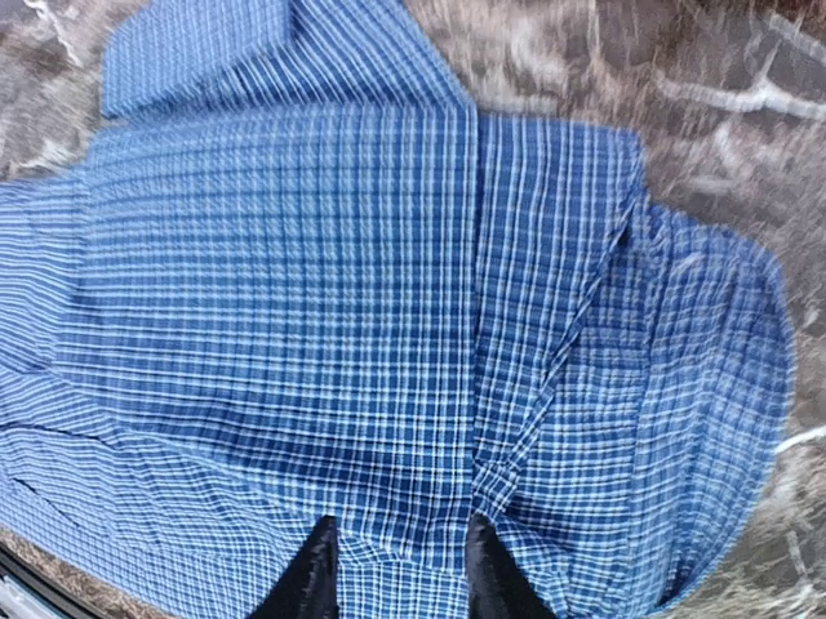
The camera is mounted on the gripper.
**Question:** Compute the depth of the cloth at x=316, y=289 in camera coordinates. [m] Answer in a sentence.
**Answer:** Along the camera's viewing axis, the cloth is 0.167 m out.

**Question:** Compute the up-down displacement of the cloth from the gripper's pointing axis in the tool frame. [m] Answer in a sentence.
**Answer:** According to the wrist camera, the cloth sits relative to the claw's center line at 0.022 m up.

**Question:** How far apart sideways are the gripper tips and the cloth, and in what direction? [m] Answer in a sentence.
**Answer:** Lining my fingers up with the cloth takes a sideways move of 0.033 m to the left.

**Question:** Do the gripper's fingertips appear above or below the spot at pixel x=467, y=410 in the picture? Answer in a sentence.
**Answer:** The gripper's fingertips appear below the spot at pixel x=467, y=410 in the picture.

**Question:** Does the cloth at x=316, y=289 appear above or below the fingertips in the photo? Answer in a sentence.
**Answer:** In the photo, the cloth at x=316, y=289 is above the fingertips.

